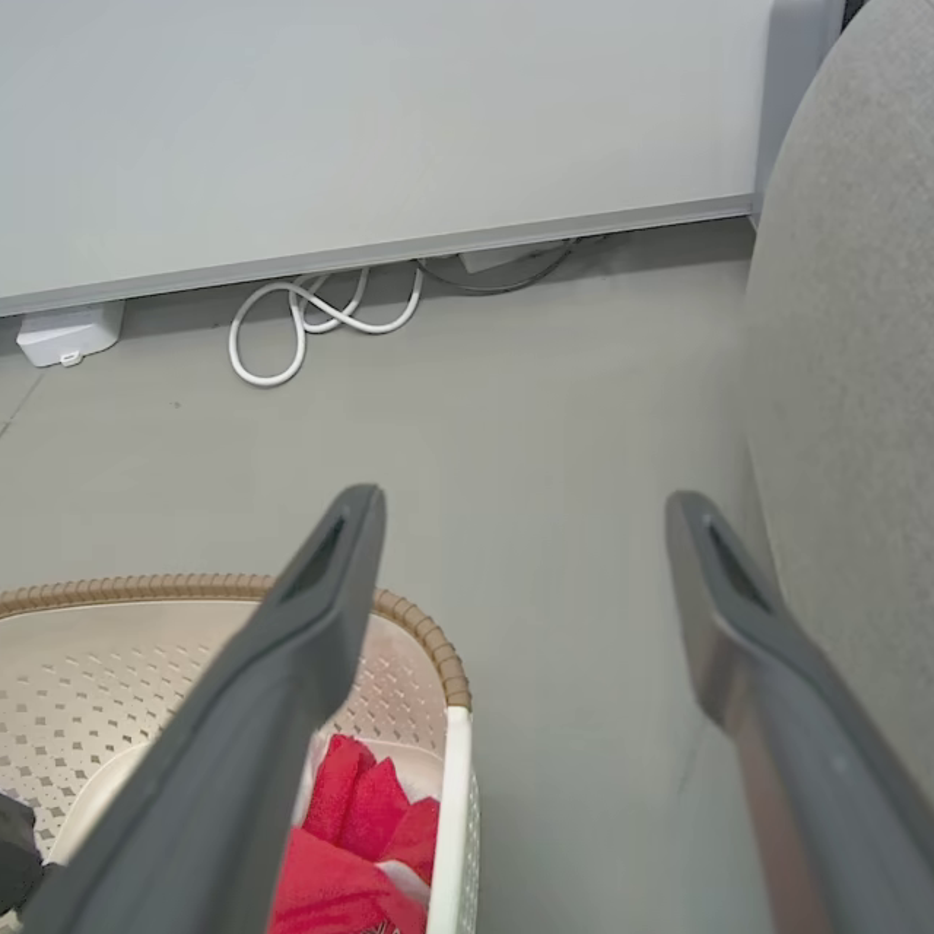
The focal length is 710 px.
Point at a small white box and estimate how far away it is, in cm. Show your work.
Location: (69, 336)
Opposite edges: (18, 345), (121, 328)
Size in pixels = √((121 − 18)² + (345 − 328)²) = 104 px
Actual size ≈ 10.1 cm
Distance from the camera = focal length × actual size / size in pixels = 710 × 10.1 / 104 = 69.0 cm
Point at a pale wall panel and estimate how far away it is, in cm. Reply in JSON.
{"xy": [184, 98], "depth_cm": 55.0}
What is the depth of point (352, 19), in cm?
51.2
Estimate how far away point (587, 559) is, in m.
0.505
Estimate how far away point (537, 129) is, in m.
0.578
